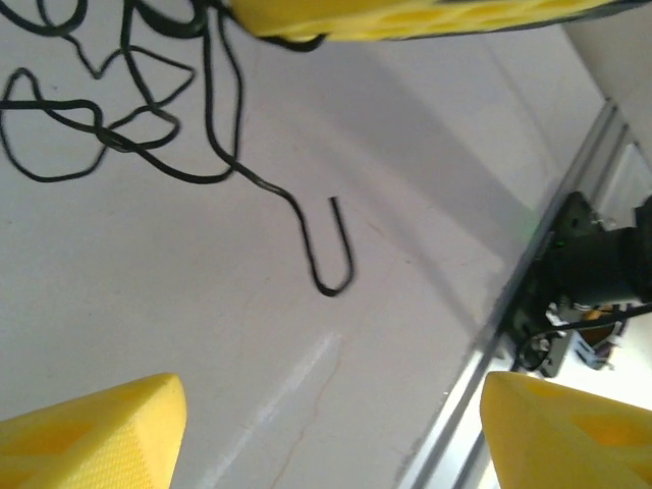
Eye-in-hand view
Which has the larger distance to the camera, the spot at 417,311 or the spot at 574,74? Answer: spot at 574,74
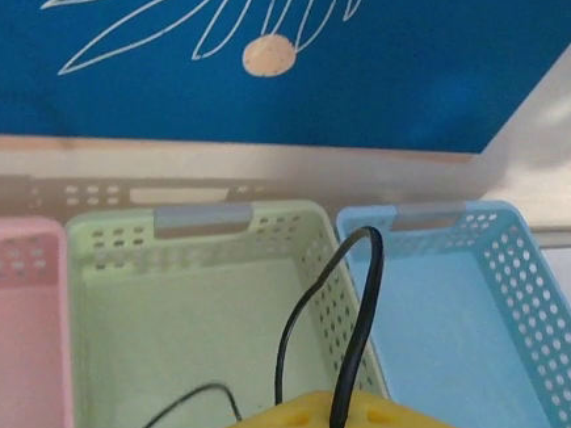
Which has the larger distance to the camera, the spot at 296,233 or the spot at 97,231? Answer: spot at 296,233
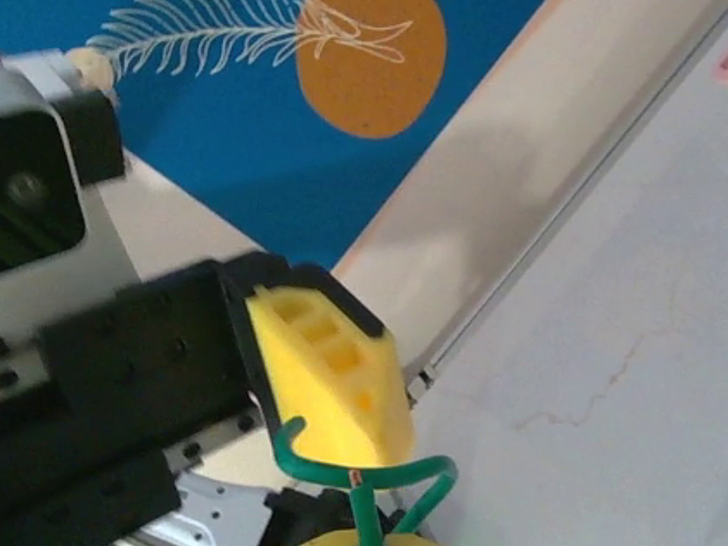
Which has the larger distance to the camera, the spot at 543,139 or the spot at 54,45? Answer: spot at 543,139
